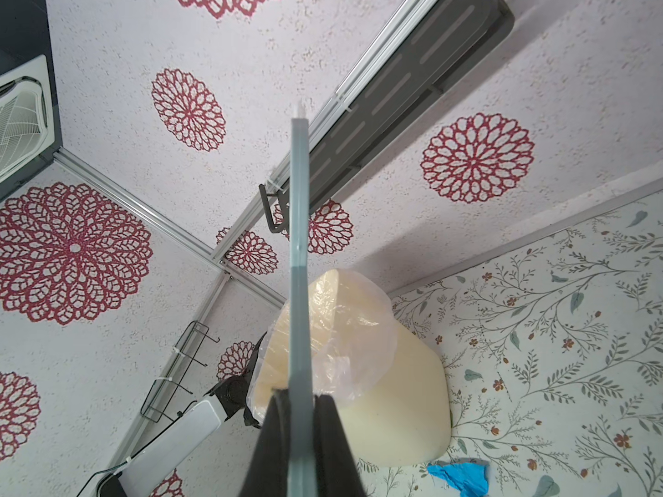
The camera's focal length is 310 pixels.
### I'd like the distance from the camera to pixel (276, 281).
1.016 m

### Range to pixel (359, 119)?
0.483 m

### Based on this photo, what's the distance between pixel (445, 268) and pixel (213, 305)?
0.681 m

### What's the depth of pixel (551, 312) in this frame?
0.489 m

